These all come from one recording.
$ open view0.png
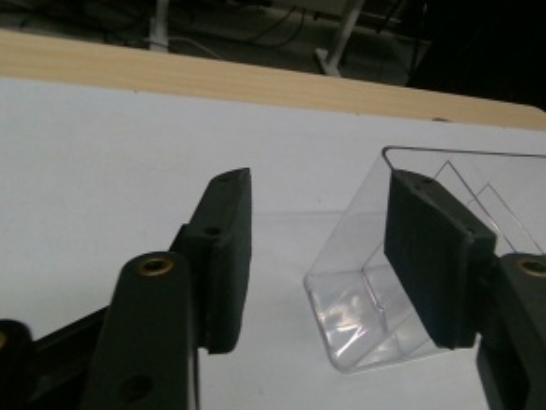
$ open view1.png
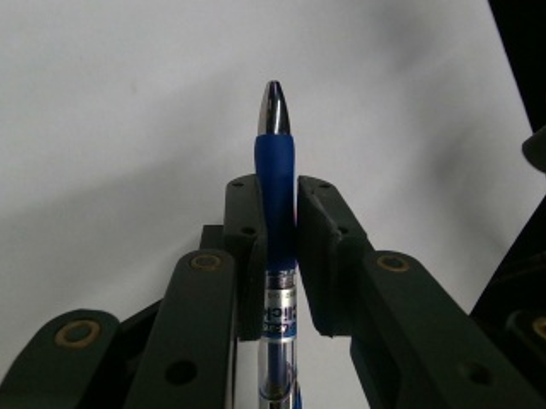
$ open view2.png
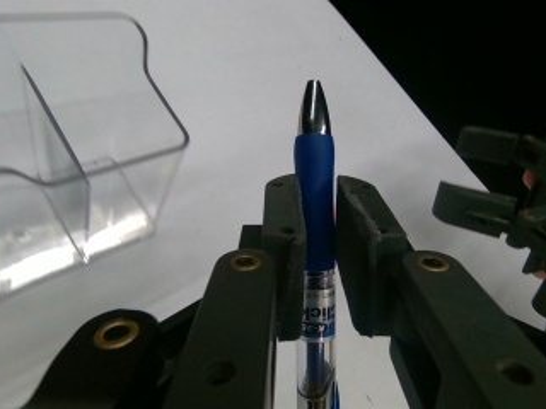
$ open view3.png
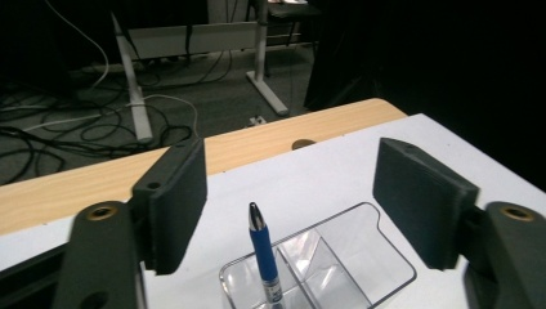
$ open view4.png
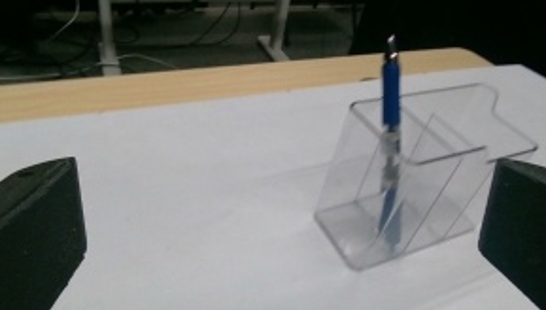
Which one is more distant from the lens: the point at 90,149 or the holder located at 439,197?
point at 90,149
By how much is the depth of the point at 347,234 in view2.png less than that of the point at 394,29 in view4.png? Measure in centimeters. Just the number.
131.8
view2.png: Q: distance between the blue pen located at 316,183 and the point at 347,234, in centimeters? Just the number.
1.7
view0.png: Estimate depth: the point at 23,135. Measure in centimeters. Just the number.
26.1
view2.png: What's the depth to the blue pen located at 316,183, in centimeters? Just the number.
10.1
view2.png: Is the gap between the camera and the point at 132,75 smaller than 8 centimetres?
No
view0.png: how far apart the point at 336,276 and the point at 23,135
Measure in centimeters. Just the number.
21.5
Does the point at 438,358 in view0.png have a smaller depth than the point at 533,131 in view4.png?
Yes
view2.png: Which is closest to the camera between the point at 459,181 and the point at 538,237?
point at 538,237
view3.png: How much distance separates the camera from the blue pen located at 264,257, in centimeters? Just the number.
17.2
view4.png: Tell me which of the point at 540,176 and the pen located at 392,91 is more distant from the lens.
pen located at 392,91
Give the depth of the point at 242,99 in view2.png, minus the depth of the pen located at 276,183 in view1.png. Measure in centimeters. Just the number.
20.8
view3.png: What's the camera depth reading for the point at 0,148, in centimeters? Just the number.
126.2
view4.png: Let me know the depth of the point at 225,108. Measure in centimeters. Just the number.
41.5
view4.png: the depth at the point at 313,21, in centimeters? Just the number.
233.1
